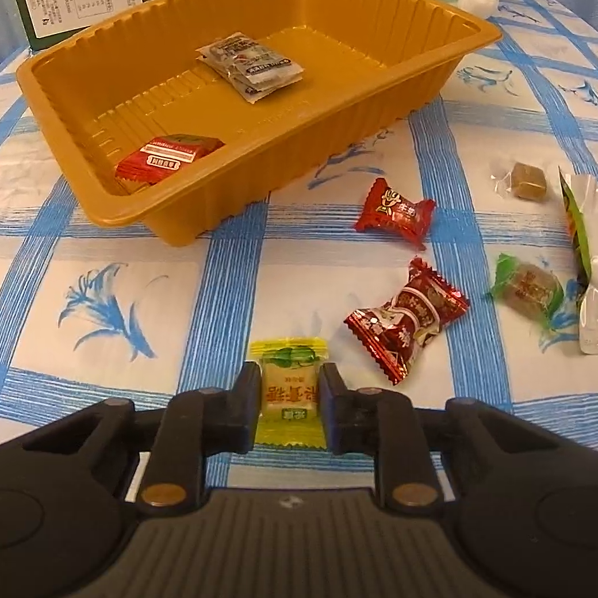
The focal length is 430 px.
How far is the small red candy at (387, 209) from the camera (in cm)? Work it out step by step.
Actual size ≈ 3.6 cm
Endpoints: (364, 202), (430, 223)
Apparent size = √((430 - 364)² + (223 - 202)²) = 69 px
Depth = focal length × actual size / apparent size = 430 × 3.6 / 69 = 22.4 cm
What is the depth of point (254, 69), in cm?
27.2
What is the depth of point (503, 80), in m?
0.309
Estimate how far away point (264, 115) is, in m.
0.278
